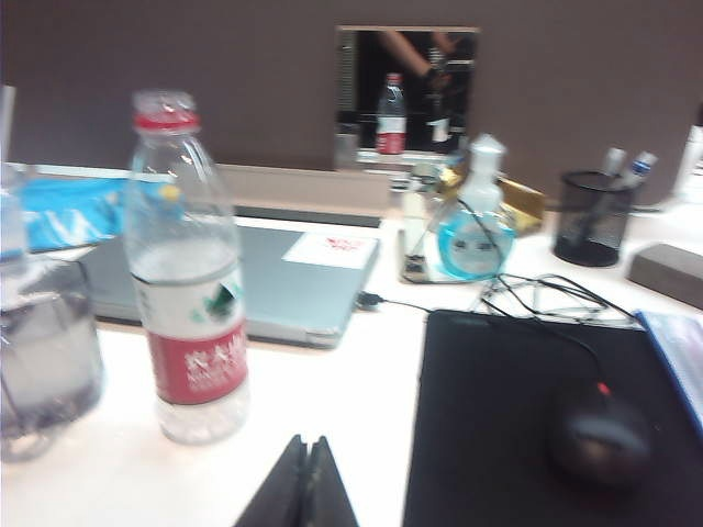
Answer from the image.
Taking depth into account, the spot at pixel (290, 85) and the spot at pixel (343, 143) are 0.120 meters apart.
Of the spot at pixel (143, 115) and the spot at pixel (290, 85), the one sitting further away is the spot at pixel (290, 85).
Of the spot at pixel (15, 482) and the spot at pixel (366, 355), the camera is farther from the spot at pixel (366, 355).
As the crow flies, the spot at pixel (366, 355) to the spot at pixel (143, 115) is 0.262 meters.
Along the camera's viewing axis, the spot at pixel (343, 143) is 0.797 meters out.
